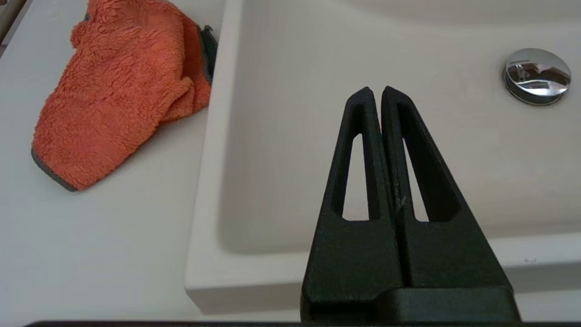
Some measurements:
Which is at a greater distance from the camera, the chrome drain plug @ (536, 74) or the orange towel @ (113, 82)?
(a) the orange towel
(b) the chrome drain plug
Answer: (b) the chrome drain plug
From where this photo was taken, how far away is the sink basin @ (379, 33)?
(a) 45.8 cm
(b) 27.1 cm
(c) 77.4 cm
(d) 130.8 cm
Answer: (a) 45.8 cm
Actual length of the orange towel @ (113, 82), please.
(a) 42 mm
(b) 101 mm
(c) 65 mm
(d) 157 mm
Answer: (d) 157 mm
